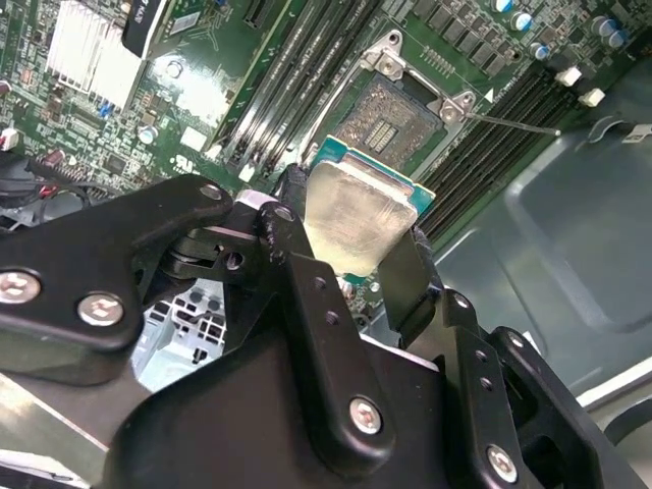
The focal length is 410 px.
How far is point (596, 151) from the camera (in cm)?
22.3
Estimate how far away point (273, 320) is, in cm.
9.1
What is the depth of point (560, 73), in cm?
21.2
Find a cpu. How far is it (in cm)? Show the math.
Pixel: (357, 218)
Endpoints: (306, 186), (398, 241)
Size in pixels = sqrt((398 - 306)^2 + (241 - 186)^2) = 107 px
Actual size ≈ 4.1 cm
Depth = focal length * actual size / size in pixels = 410 * 4.1 / 107 = 15.7 cm
